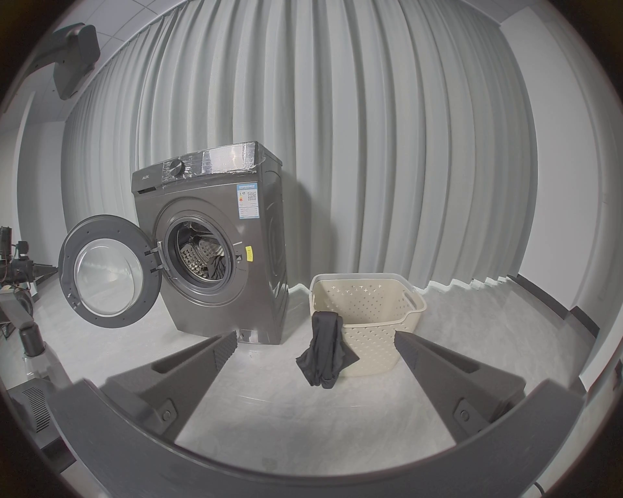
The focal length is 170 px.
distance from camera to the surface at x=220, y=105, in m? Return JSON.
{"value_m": 0.778}
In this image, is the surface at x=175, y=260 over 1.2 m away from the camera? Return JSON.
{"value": false}
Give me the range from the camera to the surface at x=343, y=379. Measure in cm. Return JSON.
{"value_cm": 56.8}
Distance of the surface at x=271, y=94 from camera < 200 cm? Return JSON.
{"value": true}
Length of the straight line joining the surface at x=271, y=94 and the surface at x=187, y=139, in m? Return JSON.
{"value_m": 0.650}
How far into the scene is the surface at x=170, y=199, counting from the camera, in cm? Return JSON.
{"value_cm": 49.2}
